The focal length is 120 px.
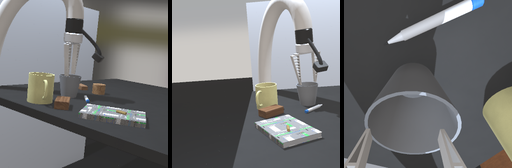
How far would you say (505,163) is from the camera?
4.304ft

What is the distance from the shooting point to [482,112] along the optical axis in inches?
9.09

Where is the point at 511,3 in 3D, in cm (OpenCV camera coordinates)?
(8.5, -8.4, 14.4)

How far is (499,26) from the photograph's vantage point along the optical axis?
0.508 ft

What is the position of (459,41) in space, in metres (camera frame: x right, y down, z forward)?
(0.037, -0.053, 0.158)

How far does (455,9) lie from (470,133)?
0.226 metres

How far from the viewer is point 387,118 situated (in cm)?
14.3

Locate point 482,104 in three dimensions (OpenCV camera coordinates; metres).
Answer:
(0.087, 0.034, 0.221)

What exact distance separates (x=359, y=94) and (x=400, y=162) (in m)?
0.234

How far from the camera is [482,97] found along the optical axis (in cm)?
21.2

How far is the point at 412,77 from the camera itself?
11.5 centimetres

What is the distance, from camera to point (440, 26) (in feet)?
0.479

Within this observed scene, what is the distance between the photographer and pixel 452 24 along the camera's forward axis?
147 millimetres

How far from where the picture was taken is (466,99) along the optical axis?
0.695 feet

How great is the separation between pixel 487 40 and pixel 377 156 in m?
0.337
